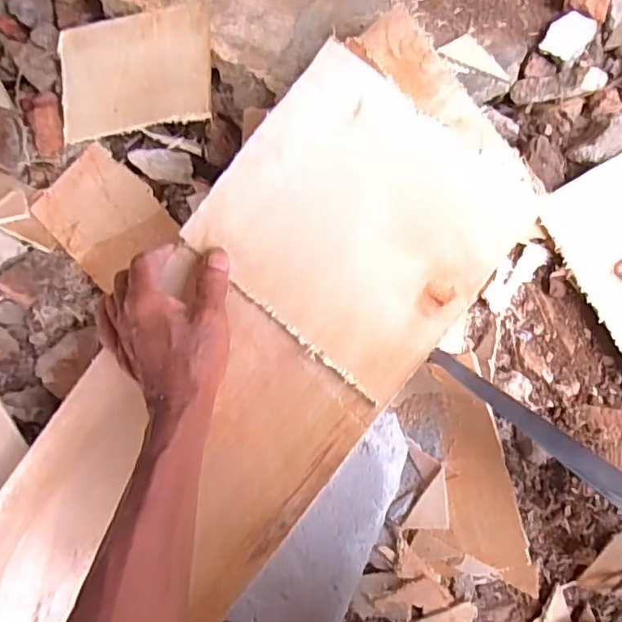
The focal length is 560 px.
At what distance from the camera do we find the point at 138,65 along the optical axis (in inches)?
23.33

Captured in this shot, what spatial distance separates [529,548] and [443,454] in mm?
122

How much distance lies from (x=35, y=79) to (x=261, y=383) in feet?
1.393

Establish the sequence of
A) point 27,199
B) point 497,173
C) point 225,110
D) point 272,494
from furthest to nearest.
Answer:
1. point 27,199
2. point 225,110
3. point 272,494
4. point 497,173

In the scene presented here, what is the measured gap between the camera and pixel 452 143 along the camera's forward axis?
0.406 meters

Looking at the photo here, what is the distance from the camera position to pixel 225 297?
17.89 inches

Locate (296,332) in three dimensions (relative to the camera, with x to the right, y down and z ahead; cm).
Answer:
(-0.8, 1.8, 43.5)

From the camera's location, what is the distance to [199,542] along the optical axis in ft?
1.443

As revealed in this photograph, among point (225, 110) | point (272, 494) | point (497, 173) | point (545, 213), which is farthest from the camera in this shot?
point (225, 110)

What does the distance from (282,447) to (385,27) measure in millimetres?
367

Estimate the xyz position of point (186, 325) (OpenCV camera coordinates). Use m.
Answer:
(-0.085, 0.012, 0.417)

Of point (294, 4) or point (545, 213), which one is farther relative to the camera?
point (294, 4)

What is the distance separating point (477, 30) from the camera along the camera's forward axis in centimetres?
52.7

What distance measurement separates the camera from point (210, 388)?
41.7 centimetres

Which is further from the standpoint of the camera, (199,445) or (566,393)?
(566,393)

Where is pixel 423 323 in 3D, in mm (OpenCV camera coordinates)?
(84, 11, 404)

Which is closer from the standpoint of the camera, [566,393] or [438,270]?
[438,270]

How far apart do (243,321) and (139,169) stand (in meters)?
0.224

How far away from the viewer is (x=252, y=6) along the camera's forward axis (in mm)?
578

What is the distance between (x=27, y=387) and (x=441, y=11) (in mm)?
544

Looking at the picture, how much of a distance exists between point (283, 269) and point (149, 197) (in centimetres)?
21.7

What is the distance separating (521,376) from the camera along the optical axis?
0.485 m

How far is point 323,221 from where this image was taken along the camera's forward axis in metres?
0.437
